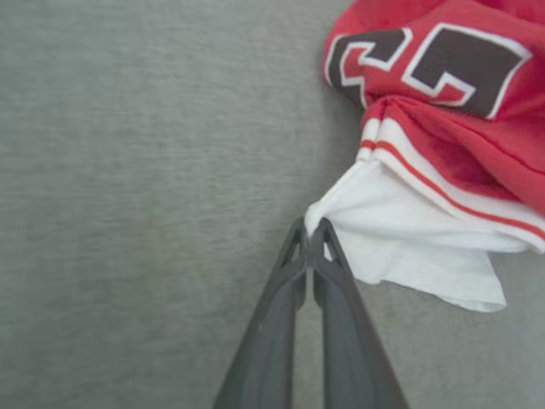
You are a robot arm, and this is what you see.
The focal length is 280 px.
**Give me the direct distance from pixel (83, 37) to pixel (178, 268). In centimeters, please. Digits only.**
9.4

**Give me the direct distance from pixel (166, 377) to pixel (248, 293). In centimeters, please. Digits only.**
3.4

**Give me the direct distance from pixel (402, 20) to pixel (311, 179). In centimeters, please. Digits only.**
9.2

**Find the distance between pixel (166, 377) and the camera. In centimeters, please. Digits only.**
8.7

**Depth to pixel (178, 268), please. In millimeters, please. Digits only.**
95

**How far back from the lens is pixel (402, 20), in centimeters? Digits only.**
12.4

